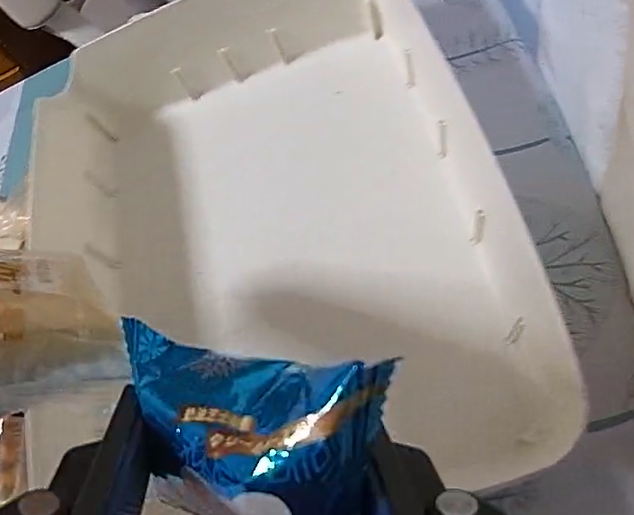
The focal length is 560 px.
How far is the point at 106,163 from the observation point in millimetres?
386

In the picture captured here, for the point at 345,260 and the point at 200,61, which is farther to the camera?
the point at 200,61

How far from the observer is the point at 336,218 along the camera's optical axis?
0.330 m

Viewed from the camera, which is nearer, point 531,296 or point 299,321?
point 531,296

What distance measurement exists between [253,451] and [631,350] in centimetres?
24.4

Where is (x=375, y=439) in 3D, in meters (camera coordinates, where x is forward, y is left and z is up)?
(0.101, -0.012, -0.034)

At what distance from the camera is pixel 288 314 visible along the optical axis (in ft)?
1.033

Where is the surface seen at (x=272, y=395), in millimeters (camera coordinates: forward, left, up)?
(101, 8, -26)

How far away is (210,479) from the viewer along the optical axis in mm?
93

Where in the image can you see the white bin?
(511, 268)

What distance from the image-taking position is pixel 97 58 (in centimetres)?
34.1

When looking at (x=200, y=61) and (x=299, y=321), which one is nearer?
(x=299, y=321)

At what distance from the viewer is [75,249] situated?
314mm

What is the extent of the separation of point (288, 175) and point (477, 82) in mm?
142

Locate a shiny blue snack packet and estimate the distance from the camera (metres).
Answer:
(268,421), 0.097 metres

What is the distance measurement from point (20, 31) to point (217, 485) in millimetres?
1500

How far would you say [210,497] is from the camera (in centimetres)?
9.7

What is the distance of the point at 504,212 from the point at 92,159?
28.2 cm

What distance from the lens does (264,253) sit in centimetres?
33.4
